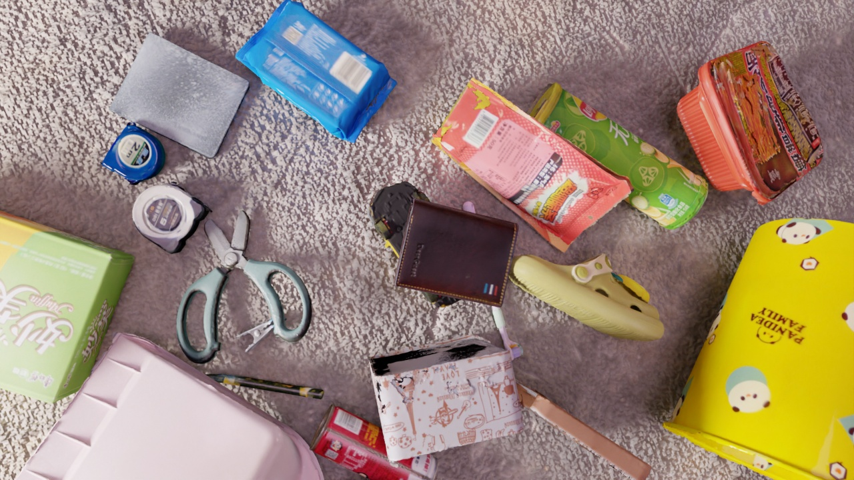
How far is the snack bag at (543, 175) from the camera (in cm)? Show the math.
Edge pixels: (448, 114), (602, 217)
Actual size across the line of sight ≈ 20.4 cm
Apparent size = sqrt((602 - 448)^2 + (217 - 114)^2) = 185 px
Focal length ≈ 610 px
Distance = focal length * actual size / apparent size = 610 * 20.4 / 185 = 67.3 cm
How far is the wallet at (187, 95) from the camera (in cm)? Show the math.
Edge pixels: (129, 70), (231, 122)
Actual size across the line of sight ≈ 12.5 cm
Apparent size = sqrt((231 - 129)^2 + (122 - 70)^2) = 114 px
Distance = focal length * actual size / apparent size = 610 * 12.5 / 114 = 66.9 cm
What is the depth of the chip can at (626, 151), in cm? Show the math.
Edge pixels: (534, 104), (698, 212)
Actual size across the line of sight ≈ 22.5 cm
Apparent size = sqrt((698 - 534)^2 + (212 - 104)^2) = 196 px
Distance = focal length * actual size / apparent size = 610 * 22.5 / 196 = 70.0 cm
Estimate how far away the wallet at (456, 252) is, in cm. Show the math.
Edge pixels: (402, 242), (511, 266)
Actual size across the line of sight ≈ 12.1 cm
Apparent size = sqrt((511 - 402)^2 + (266 - 242)^2) = 112 px
Distance = focal length * actual size / apparent size = 610 * 12.1 / 112 = 65.9 cm
